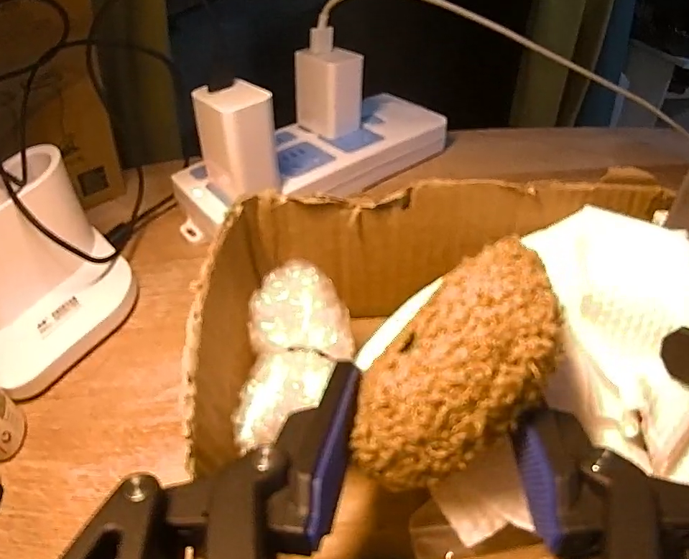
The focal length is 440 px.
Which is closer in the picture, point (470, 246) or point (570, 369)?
point (570, 369)

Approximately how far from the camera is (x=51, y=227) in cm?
18.8

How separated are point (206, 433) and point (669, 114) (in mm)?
1273

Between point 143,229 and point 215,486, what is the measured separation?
0.730 feet

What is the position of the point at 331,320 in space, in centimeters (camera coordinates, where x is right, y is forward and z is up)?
(-0.4, 14.3, -1.3)

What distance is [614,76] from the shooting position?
0.769 m

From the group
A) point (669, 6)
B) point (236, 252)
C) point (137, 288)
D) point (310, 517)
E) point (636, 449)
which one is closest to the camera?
point (310, 517)

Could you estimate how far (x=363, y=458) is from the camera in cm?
9.4

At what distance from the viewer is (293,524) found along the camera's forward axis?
7.1 cm

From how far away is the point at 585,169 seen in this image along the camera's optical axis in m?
0.302

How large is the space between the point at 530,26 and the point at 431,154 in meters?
0.575

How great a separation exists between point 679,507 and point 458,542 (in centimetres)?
8.5

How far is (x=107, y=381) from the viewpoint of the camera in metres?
0.182

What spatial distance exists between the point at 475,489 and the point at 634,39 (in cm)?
111.8

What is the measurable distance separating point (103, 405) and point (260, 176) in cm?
13.6

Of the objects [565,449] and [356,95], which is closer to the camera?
[565,449]

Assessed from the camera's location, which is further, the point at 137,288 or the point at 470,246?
the point at 137,288

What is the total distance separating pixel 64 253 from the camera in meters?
0.203

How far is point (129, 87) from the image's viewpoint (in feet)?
1.029

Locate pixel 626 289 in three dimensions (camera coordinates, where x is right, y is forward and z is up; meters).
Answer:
(0.093, 0.125, -0.004)

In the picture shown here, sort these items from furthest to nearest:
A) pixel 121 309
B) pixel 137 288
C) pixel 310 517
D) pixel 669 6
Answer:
pixel 669 6, pixel 137 288, pixel 121 309, pixel 310 517

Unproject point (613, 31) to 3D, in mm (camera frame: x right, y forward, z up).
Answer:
(537, 683, 525)

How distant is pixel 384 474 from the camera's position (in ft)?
0.301
